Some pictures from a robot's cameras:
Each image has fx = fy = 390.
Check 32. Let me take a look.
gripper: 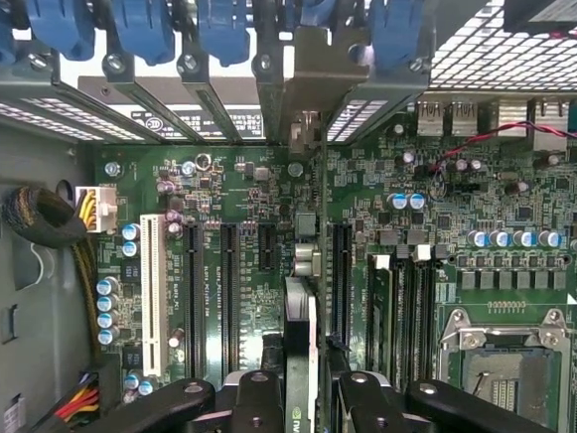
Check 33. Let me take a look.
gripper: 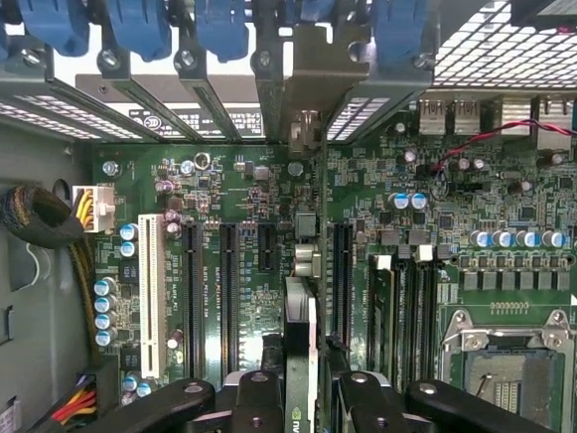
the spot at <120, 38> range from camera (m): 0.09
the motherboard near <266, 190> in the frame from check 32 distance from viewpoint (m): 0.22
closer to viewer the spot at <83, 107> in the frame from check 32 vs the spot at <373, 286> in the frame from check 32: spot at <83, 107> in the frame from check 32
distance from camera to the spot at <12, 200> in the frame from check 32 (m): 0.15
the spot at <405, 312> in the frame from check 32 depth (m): 0.22
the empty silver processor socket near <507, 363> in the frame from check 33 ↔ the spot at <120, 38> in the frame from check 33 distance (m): 0.24
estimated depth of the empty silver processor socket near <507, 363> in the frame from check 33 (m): 0.22
